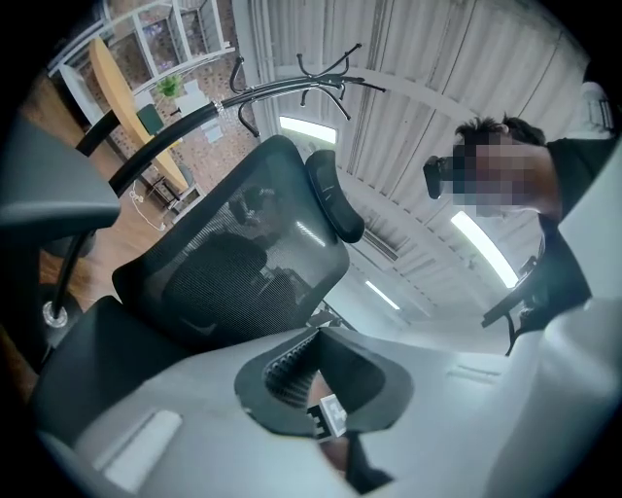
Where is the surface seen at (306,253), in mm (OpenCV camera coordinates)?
(-23, 5, 426)

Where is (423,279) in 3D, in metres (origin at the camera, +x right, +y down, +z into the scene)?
(2.398, 0.617, 2.781)

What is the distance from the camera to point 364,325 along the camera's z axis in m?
3.962

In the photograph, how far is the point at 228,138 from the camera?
2075 mm

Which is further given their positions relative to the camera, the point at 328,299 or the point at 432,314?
the point at 328,299

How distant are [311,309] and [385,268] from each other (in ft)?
10.018

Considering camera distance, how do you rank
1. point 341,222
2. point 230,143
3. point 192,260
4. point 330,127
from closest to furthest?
1. point 192,260
2. point 341,222
3. point 330,127
4. point 230,143

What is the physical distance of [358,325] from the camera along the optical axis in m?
3.979

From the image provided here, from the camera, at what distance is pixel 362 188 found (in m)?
2.366

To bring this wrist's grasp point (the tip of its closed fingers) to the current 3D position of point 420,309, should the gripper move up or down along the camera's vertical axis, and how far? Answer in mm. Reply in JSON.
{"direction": "down", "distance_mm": 1385}

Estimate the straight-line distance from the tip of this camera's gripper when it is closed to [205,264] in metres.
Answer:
0.238

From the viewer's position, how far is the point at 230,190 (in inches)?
9.87

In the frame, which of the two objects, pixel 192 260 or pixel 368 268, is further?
pixel 368 268

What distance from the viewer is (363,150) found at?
189.3 cm

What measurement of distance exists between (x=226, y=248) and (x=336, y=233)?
37.2 cm

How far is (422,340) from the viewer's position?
9.857 feet

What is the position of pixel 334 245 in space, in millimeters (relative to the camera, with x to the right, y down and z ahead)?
(73, -22, 522)

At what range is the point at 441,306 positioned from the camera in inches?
109.44

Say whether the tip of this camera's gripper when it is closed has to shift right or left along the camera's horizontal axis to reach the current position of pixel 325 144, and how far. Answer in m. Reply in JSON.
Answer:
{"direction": "right", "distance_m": 0.135}

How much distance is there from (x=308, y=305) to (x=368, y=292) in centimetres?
413.9

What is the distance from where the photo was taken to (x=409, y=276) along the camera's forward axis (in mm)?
3079

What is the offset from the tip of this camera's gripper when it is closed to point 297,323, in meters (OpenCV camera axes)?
(-0.059, 0.165, 0.309)

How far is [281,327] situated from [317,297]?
15.4 centimetres

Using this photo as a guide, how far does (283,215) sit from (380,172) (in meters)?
2.259

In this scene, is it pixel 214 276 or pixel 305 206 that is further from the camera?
pixel 305 206

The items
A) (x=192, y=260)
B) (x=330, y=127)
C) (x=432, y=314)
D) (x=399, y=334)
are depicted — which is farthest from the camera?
(x=399, y=334)

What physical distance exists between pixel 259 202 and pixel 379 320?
15.483 ft
